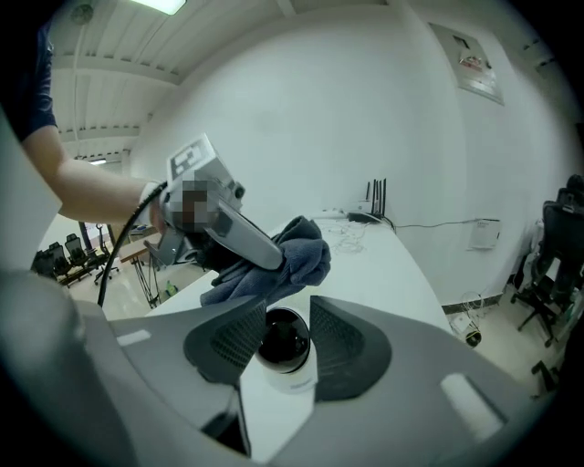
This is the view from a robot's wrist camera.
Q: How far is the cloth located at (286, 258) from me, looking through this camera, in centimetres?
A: ~12.3cm
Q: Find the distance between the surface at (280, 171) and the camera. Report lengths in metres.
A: ~1.006m
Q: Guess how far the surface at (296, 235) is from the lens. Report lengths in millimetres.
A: ~134mm
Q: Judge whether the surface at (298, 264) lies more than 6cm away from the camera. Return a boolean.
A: true
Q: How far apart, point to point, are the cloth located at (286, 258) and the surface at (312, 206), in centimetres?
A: ~92.3cm
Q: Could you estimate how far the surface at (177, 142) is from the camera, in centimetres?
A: ~132.0cm
